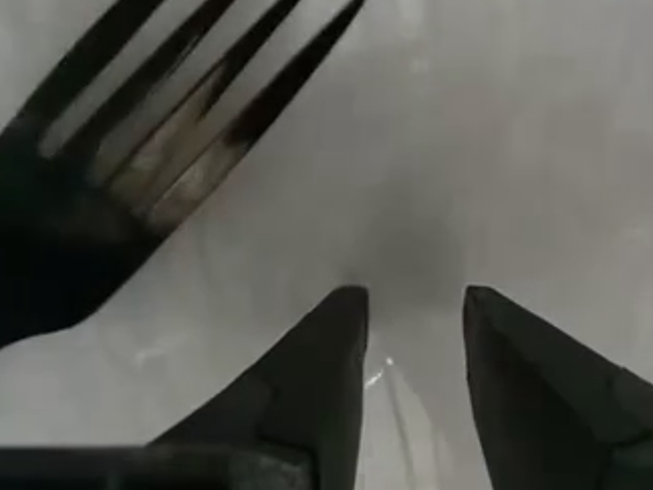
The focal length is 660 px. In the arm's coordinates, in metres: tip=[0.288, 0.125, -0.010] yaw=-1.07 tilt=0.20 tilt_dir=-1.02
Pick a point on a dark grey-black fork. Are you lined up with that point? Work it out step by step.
Dark grey-black fork: at (109, 172)
Spot straight below the gripper: (414, 311)
Error right in the image ≈ -0.045 m
Error up in the image ≈ 0.029 m
Image right, in the arm's axes = (cos(yaw), sin(yaw)) = (cos(-1.07), sin(-1.07)) = (0.480, -0.877)
Image up, in the arm's axes = (-sin(yaw), cos(yaw)) = (0.877, 0.480)
Move = error right × image right + error up × image up = -0.045 × (0.480, -0.877) + 0.029 × (0.877, 0.480) = (0.004, 0.053) m
New position = tip + move = (0.288, 0.125) + (0.004, 0.053) = (0.292, 0.178) m
Length of the move = √(0.004² + 0.053²) = 0.053 m
Lined up (within 0.02 m)? 0.053 ≥ 0.02, so no
